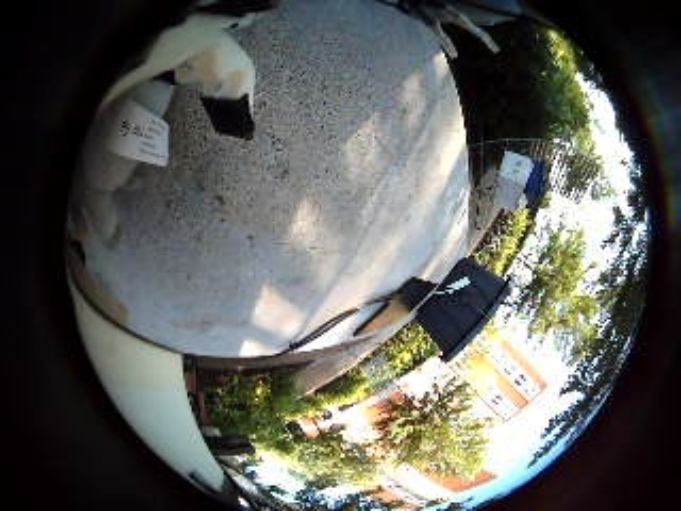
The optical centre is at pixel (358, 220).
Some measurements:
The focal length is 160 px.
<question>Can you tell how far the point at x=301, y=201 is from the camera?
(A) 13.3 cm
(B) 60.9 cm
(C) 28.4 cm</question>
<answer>(A) 13.3 cm</answer>
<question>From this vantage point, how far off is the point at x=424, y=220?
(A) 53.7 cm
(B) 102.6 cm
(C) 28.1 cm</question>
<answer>(C) 28.1 cm</answer>
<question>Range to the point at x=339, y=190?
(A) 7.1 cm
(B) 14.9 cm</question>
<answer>(B) 14.9 cm</answer>
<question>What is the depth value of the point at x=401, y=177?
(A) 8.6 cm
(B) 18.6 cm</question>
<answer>(B) 18.6 cm</answer>
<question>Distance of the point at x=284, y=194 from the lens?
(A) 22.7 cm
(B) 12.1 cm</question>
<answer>(B) 12.1 cm</answer>
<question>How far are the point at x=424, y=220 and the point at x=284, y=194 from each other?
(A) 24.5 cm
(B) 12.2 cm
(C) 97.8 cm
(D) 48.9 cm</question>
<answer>(A) 24.5 cm</answer>
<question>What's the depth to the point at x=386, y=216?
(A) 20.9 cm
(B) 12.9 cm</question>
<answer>(A) 20.9 cm</answer>
